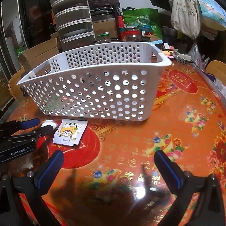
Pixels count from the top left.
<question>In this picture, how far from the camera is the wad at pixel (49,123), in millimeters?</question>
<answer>196 mm.</answer>
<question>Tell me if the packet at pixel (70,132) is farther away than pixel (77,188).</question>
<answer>Yes.</answer>
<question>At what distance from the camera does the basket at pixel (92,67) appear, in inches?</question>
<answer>5 in.</answer>
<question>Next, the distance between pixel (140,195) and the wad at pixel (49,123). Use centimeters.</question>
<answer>21 cm.</answer>
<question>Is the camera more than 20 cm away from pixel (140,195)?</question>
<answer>No.</answer>
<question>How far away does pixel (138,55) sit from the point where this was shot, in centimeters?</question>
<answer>28 cm.</answer>
